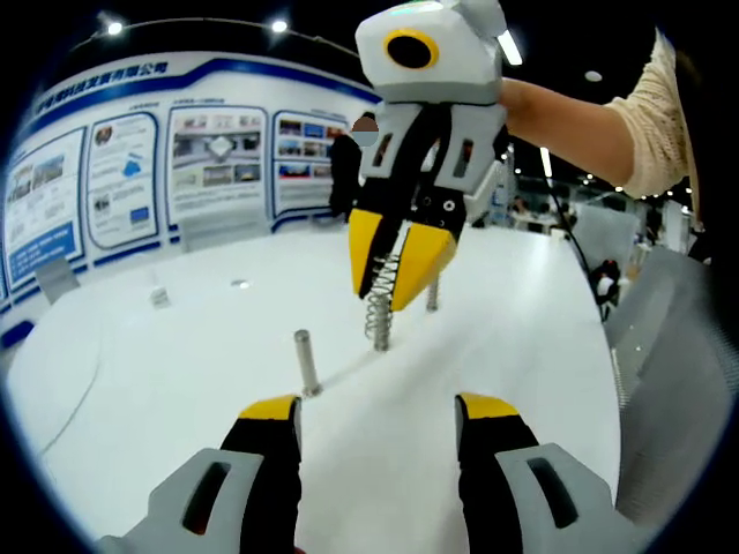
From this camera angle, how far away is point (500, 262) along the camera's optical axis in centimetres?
59.4

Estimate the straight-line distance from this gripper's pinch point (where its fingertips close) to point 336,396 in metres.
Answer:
0.08

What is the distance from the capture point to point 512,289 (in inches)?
16.10

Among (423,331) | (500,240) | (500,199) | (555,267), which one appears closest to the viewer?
(423,331)

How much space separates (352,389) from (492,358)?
143 millimetres

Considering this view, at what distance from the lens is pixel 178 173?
4.314 ft

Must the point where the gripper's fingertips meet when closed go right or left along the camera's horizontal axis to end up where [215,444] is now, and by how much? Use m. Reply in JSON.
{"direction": "left", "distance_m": 0.116}

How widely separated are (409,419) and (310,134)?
261.3cm

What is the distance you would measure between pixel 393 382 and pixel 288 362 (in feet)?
0.34

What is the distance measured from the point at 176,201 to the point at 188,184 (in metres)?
0.17

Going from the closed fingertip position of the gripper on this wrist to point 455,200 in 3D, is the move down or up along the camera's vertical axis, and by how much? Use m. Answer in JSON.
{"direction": "up", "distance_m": 0.099}

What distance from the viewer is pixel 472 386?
18.8cm

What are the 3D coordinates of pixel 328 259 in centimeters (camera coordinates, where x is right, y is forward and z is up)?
(-11.2, 59.6, 6.0)

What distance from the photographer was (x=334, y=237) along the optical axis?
3.046ft

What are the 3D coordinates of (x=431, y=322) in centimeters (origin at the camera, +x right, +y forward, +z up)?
(7.2, 29.9, -4.9)

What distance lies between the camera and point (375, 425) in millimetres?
155

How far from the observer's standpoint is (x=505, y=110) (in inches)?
3.81

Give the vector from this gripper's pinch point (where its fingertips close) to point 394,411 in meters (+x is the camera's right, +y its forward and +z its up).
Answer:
(0.012, 0.052, -0.039)

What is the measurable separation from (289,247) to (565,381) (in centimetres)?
77.2

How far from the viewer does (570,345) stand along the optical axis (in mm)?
224

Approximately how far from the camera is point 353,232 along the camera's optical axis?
0.13 meters

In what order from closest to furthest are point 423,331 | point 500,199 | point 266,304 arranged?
point 423,331 → point 266,304 → point 500,199

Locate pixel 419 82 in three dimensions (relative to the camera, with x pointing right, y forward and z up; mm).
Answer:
(25, 98, 109)

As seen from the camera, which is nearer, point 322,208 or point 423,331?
point 423,331

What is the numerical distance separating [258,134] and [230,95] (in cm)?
50.5

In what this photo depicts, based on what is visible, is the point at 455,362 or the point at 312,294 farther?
the point at 312,294
